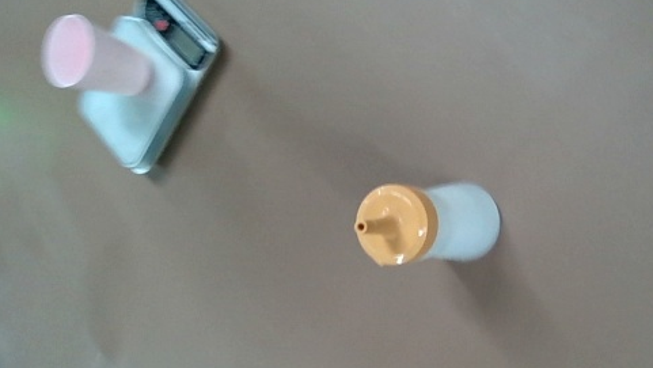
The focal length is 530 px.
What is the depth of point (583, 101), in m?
0.44
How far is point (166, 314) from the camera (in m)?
0.67
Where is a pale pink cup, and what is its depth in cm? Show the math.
Pixel: (82, 56)
Endpoints: (93, 89), (100, 28)
Span in pixels = sqrt((100 - 93)^2 + (89 - 28)^2) = 61 px
True span ≈ 6.4 cm
Depth = focal length * true span / span in pixels = 530 * 6.4 / 61 = 55.6 cm
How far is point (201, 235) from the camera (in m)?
0.64
